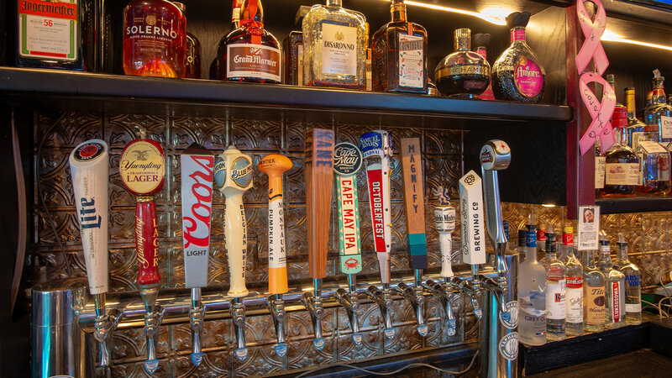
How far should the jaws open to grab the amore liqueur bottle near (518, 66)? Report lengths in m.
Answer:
Probably around 0.116m.
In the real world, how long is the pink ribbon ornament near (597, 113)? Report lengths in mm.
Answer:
My estimate is 179mm.
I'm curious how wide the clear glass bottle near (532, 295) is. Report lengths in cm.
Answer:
About 6.7cm, judging by the image.
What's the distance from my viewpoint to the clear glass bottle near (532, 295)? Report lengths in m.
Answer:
It's about 1.115m away.
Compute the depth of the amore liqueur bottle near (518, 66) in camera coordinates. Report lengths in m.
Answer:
Its depth is about 1.025m.
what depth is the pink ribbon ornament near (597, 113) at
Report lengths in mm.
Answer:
1034mm or so.
